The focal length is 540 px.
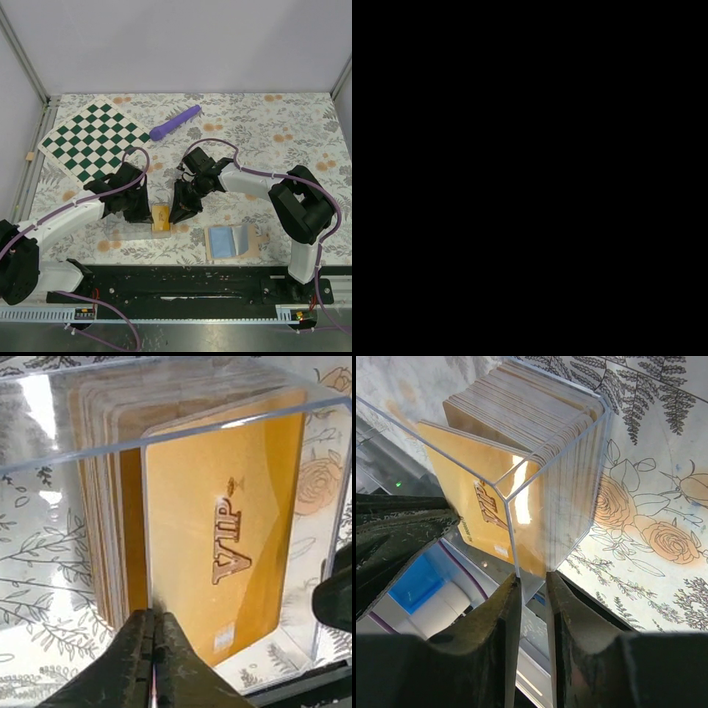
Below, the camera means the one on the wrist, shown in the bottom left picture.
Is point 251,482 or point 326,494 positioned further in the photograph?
point 326,494

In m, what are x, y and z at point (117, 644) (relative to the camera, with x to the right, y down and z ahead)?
(-0.013, 0.024, 0.113)

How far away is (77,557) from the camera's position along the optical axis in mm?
194

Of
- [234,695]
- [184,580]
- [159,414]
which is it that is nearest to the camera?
[234,695]

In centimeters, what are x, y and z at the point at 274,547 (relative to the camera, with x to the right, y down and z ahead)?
(3.1, 0.5, 17.0)

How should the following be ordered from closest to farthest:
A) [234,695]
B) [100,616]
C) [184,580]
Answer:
[234,695], [184,580], [100,616]

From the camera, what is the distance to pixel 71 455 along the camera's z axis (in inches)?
6.10

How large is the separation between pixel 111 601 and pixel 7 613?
4.4 centimetres

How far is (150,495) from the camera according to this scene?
0.137m

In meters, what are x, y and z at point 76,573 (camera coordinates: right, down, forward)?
(-0.037, 0.015, 0.198)

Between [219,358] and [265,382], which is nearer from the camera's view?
[265,382]

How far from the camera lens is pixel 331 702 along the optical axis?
319mm

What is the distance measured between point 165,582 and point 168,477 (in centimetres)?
3.3

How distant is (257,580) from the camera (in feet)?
0.570

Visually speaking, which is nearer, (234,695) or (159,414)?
(234,695)

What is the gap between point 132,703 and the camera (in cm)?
8.1

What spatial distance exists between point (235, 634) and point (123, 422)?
8.5cm

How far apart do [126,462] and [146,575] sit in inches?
1.35

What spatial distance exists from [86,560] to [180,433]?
8.2cm

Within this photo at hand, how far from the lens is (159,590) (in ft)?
0.503

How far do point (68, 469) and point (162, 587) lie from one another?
0.053 metres

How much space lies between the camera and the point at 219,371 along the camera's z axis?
16.3 cm

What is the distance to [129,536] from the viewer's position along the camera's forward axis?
146 millimetres
